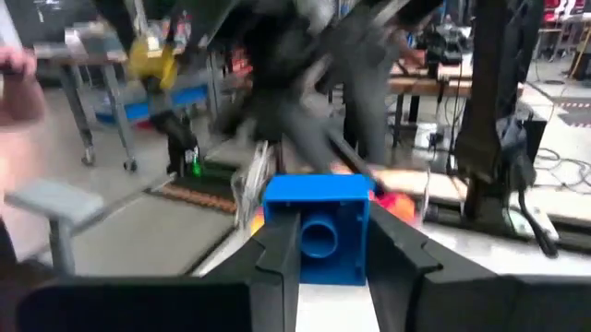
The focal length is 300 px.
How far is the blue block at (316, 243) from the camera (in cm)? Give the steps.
True size ≈ 3.5 cm
Opposite edges: (315, 283), (319, 175)
Size in pixels = √((319 - 315)² + (283 - 175)²) = 108 px
Depth = focal length × true size / size in pixels = 300 × 3.5 / 108 = 9.7 cm
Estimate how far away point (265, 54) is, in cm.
19.4
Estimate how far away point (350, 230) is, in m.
0.10
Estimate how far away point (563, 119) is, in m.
2.56
